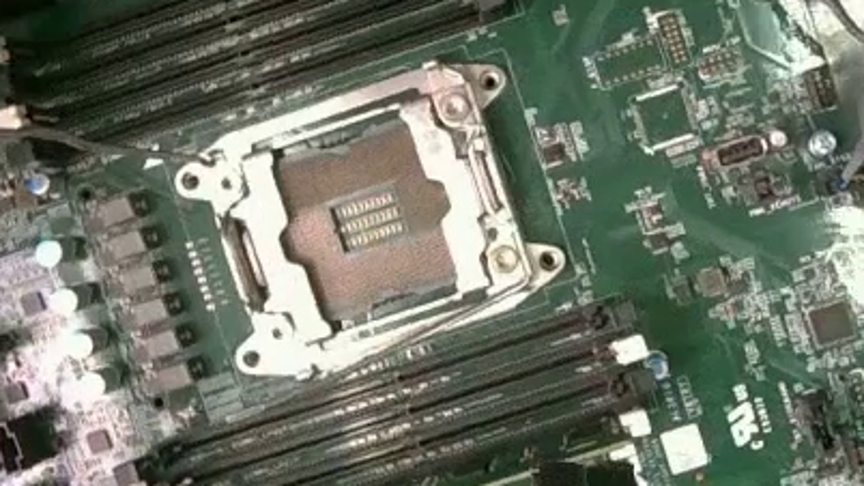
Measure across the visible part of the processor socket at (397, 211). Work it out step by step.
Actual span ≈ 8.4 cm
Edges: (232, 269), (501, 176)
Apparent span = √((501 − 232)² + (269 − 176)²) = 285 px
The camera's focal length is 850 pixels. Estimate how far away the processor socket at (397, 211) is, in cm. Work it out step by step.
Depth = focal length × actual span / apparent span = 850 × 8.4 / 285 = 25.1 cm
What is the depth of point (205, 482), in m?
0.25
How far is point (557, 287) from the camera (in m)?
0.25
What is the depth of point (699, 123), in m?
0.25
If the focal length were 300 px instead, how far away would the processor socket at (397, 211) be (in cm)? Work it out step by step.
Depth = focal length × actual span / apparent span = 300 × 8.4 / 285 = 8.8 cm
